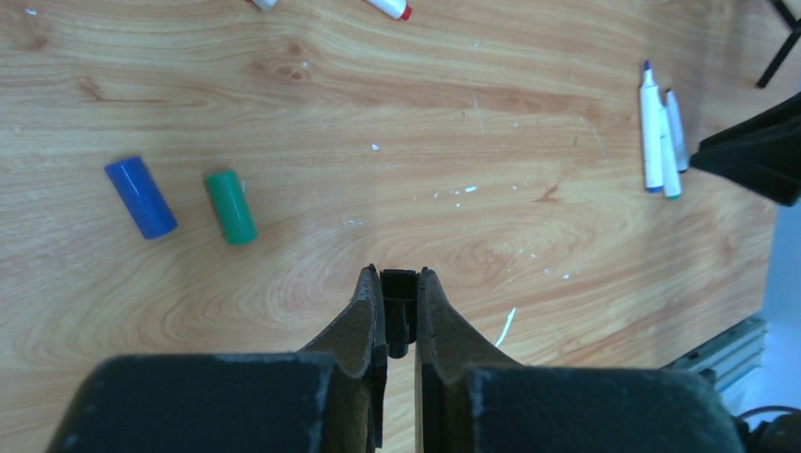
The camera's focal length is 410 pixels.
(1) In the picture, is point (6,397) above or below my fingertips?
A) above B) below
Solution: B) below
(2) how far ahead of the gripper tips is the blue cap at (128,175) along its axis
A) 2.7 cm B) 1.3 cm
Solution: A) 2.7 cm
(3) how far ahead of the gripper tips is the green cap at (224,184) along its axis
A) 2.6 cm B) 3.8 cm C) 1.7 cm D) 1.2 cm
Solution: B) 3.8 cm
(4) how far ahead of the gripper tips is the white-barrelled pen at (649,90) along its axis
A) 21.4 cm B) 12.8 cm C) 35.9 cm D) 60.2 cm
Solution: A) 21.4 cm
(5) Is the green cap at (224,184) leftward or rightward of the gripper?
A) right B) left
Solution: B) left
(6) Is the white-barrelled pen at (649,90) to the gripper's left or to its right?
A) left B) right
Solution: B) right
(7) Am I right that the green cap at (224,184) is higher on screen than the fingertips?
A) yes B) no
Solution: A) yes
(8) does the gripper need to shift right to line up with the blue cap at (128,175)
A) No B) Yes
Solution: A) No
